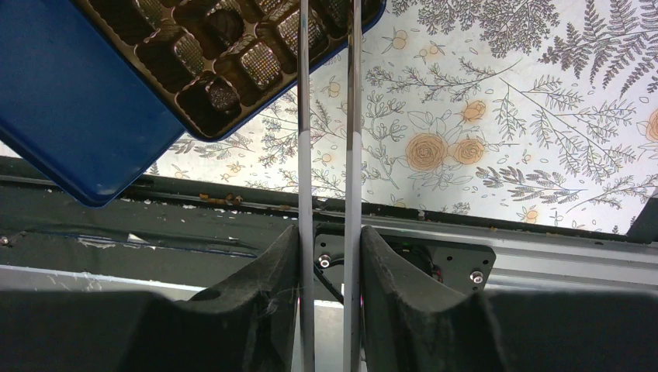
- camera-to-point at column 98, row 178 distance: 36.5 cm.
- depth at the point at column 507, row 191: 34.2 cm.
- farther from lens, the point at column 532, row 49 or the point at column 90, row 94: The point at column 90, row 94.
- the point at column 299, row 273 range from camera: 11.7 cm.
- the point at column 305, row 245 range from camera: 13.0 cm.
